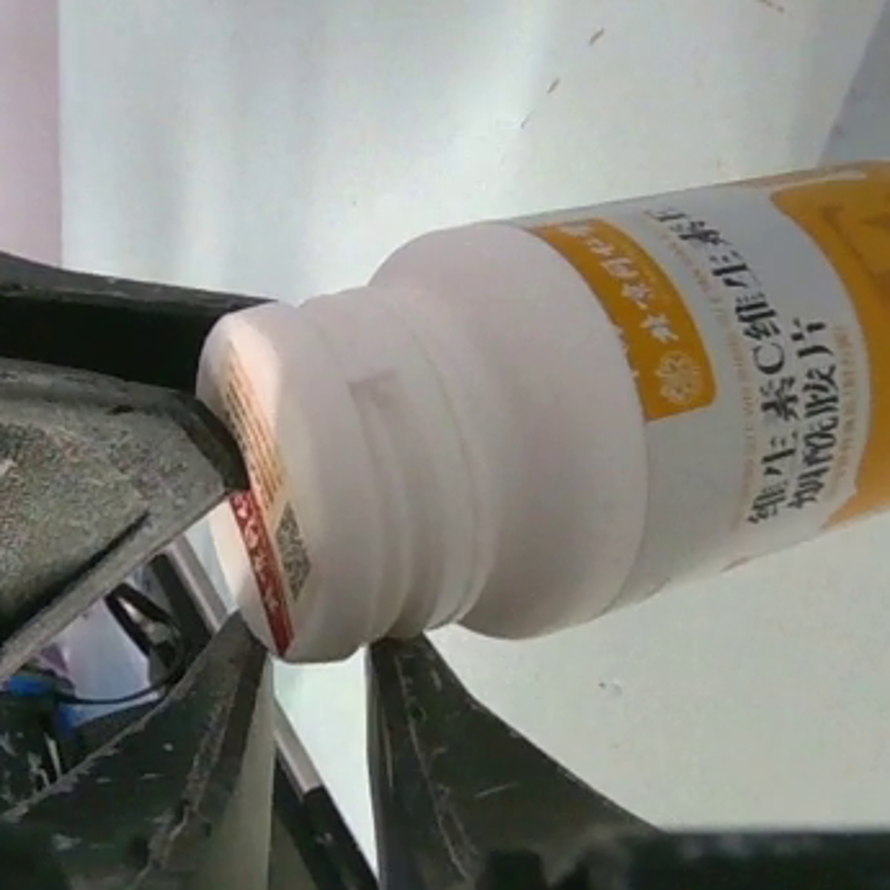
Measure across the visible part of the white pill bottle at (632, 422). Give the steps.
True span ≈ 4.4 cm
Edges: (598, 207), (660, 589)
Apparent span = √((660 − 598)² + (589 − 207)²) = 387 px
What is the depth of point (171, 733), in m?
0.10
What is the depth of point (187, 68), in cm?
38.8
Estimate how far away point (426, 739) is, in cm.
9.5
